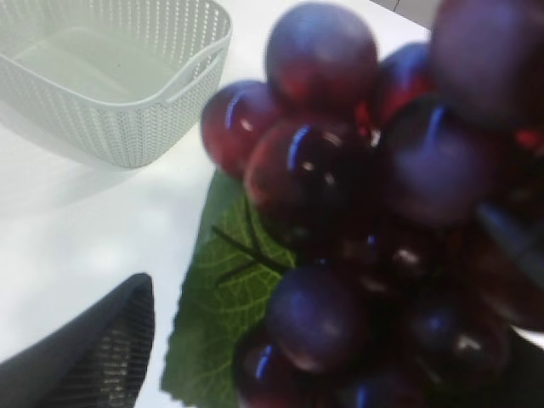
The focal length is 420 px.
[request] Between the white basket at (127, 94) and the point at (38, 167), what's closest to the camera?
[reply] Should be the point at (38, 167).
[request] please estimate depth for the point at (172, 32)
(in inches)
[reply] Around 15.5 inches.
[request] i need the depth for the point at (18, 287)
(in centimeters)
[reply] That's 28.3 centimeters.
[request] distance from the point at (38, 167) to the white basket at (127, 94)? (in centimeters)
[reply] It comes to 10.4 centimeters.
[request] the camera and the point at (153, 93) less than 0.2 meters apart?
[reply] no
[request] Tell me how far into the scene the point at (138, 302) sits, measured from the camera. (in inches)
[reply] It's roughly 4.2 inches from the lens.
